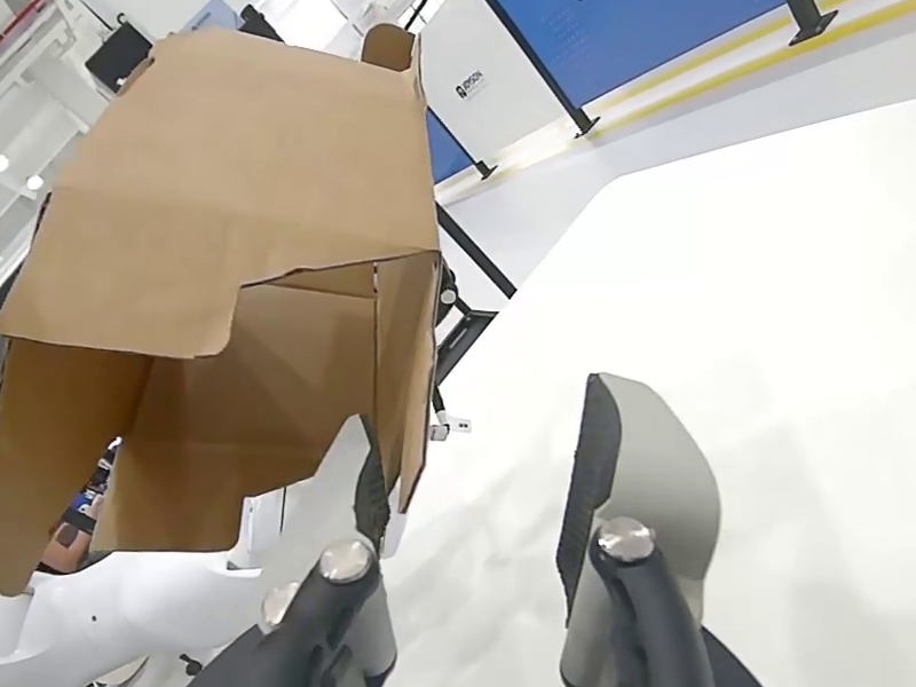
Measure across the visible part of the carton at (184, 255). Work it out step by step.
Physical span ≈ 15.0 cm
Edges: (180, 35), (190, 550)
Apparent span = √((190 − 180)² + (550 − 35)²) = 515 px
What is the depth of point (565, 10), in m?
2.461
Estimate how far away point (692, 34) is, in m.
2.192
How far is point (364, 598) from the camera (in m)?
0.081
